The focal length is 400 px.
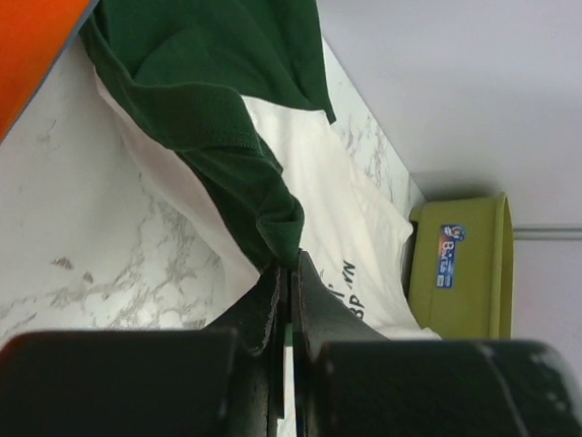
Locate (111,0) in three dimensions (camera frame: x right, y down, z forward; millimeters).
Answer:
(-125, -151, 272)

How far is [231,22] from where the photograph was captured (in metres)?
0.363

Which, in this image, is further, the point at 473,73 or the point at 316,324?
the point at 473,73

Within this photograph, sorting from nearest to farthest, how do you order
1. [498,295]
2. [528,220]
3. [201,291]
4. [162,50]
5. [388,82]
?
[162,50] < [201,291] < [388,82] < [498,295] < [528,220]

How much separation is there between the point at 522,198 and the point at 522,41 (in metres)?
0.405

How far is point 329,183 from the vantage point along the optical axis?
1.727 ft

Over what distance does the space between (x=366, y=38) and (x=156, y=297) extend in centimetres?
42.2

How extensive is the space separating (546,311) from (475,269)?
11.33 inches

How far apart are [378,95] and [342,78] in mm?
72

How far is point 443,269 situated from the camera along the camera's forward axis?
69.9 cm

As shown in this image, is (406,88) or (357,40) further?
(406,88)

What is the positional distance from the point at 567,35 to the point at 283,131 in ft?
1.147

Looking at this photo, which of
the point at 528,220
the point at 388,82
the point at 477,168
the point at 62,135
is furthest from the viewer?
the point at 528,220

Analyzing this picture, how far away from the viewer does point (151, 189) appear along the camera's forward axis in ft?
1.037

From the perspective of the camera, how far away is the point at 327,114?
19.88 inches

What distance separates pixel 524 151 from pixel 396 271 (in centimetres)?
29.5

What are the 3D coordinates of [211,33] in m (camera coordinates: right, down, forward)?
(-0.071, -0.166, 0.352)

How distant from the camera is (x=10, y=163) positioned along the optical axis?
0.237m

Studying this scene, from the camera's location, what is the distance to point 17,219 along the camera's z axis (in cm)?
23.9

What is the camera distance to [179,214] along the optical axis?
0.337m

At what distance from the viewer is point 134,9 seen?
291 mm

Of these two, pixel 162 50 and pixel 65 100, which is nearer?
pixel 65 100

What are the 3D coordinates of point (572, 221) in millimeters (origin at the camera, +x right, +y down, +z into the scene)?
(591, 5, 822)
